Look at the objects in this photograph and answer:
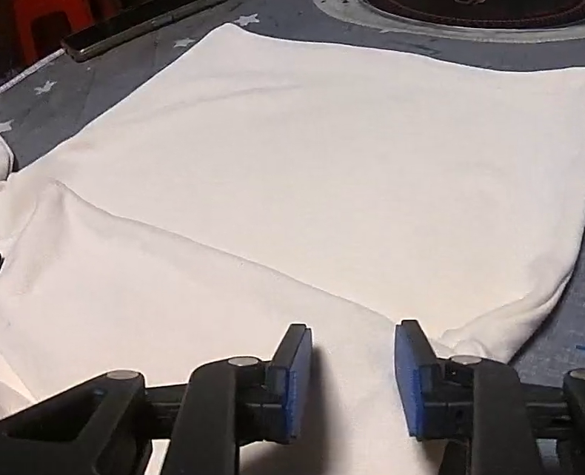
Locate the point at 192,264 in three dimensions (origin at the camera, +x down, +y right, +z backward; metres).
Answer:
(0.011, -0.040, -0.215)

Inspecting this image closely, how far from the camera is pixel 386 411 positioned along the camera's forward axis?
14.7 cm

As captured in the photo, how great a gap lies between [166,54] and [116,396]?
382 millimetres

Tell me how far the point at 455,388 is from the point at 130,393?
5.8cm

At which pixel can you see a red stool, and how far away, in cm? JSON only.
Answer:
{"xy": [54, 5], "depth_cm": 173.9}

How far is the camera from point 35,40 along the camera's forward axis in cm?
180.1

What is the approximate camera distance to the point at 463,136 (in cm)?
25.1

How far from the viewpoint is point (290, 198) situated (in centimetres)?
24.0

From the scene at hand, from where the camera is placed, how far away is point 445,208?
0.22 meters

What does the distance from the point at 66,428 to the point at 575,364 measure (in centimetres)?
15.2

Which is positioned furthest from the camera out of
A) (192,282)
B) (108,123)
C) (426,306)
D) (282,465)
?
(108,123)

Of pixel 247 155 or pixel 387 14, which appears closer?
pixel 247 155

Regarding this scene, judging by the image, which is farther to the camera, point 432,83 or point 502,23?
point 502,23

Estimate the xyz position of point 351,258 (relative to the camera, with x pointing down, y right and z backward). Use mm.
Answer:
(8, 22, -208)

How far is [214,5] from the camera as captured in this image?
49.4 centimetres

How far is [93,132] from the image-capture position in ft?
1.02

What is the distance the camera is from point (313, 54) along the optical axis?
1.118ft

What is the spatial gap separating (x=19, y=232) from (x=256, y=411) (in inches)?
8.08
